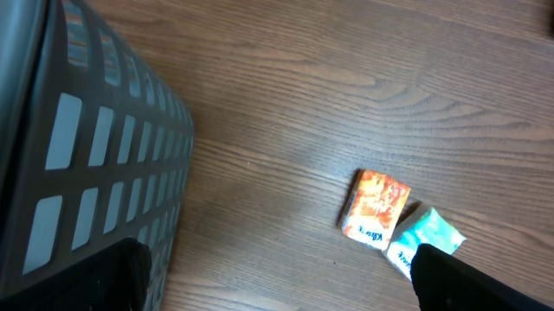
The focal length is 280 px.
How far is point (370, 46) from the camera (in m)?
0.331
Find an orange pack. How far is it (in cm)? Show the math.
Pixel: (379, 194)
Edge pixels: (360, 241), (387, 175)
Span in pixels = √((387 − 360)² + (241 − 175)²) = 71 px
Real span ≈ 7.7 cm
Distance = focal length × real span / span in pixels = 280 × 7.7 / 71 = 30.4 cm
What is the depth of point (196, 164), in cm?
33.5
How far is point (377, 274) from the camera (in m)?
0.329
